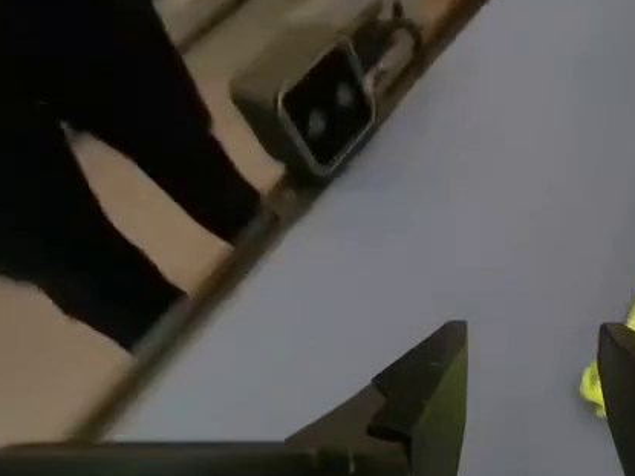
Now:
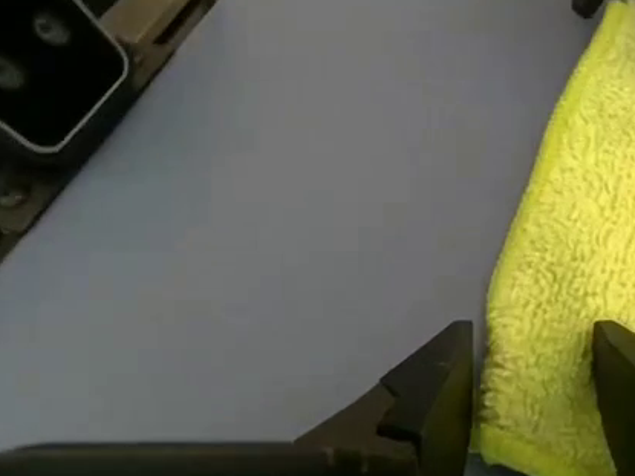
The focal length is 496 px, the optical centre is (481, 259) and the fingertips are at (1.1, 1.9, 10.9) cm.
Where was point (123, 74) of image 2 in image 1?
[371, 120]
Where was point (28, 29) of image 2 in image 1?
[333, 92]
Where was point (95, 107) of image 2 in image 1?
[354, 143]
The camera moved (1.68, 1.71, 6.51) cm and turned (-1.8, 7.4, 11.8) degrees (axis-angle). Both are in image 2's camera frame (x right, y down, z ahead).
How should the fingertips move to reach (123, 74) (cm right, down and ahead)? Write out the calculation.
Same point in image 1: (371, 120)
Lens distortion: small
Corrected for the turn = (371, 120) rotated by (1.8, -7.4, -11.8) degrees = (271, 131)
Shift in x = 271 - 123 = 148 px
Pixels from centre = 271 - 481 = -210 px
Depth = (focal length * move right - pixels from centre * move ahead) / shift = (496 * 1.68 - (-210) * 6.51) / 148 = (833.28 - (-1367.1)) / 148 = 2200.38 / 148 = 14.9 cm
Right of the camera ~ -10.9 cm
Down from the camera ~ -5.6 cm
Offset = (right, down, depth) - fingertips = (-10.9, -5.6, 14.9) - (1.1, 1.9, 10.9) = (-12.0, -7.5, 4.0) cm
Would the fingertips close on that exact spot? no
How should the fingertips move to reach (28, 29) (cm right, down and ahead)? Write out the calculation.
Same point in image 1: (333, 92)
Lens distortion: small
Corrected for the turn = (333, 92) rotated by (1.8, -7.4, -11.8) degrees = (223, 108)
Shift in x = 223 - 28 = 195 px
Pixels from centre = 223 - 481 = -258 px
Depth = (focal length * move right - pixels from centre * move ahead) / shift = (496 * 1.68 - (-258) * 6.51) / 195 = (833.28 - (-1679.58)) / 195 = 2512.86 / 195 = 12.9 cm
Right of the camera = (x - centre x) * depth / focal length = (28 - 481) * 12.9 / 496 = -11.8 cm
Down from the camera = (y - centre y) * depth / focal length = (29 - 259) * 12.9 / 496 = -6.0 cm
Offset = (right, down, depth) - fingertips = (-11.8, -6.0, 12.9) - (1.1, 1.9, 10.9) = (-12.9, -7.9, 2.0) cm
Would the fingertips close on that exact spot? no
